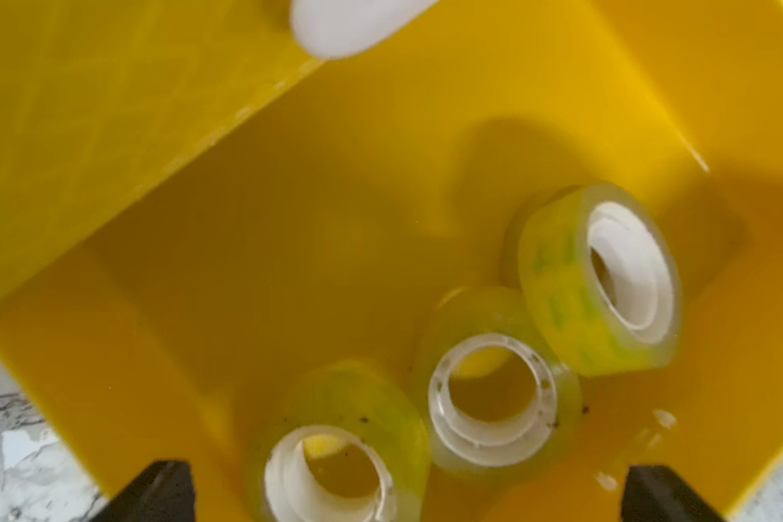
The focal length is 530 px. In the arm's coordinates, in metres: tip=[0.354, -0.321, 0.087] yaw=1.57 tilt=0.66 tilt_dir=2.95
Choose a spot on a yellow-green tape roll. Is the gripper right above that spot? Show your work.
Yellow-green tape roll: pixel (576, 229)
Going straight down, the gripper lands at: (383, 428)
Offset right in the picture ~ 0.048 m
Offset up in the picture ~ 0.047 m
Picture right, in the arm's axes = (cos(yaw), sin(yaw)) = (cos(1.57), sin(1.57)) = (0.001, 1.000)
Picture up, in the arm's axes = (-sin(yaw), cos(yaw)) = (-1.000, 0.001)
Move = offset right * picture right + offset up * picture up = 0.048 * (0.001, 1.000) + 0.047 * (-1.000, 0.001) = (-0.047, 0.048) m
New position = tip + move = (0.354, -0.321) + (-0.047, 0.048) = (0.307, -0.273) m
Length of the move = sqrt((-0.047)**2 + 0.048**2) = 0.067 m
Lined up (within 0.02 m)? 0.067 >= 0.02, so no
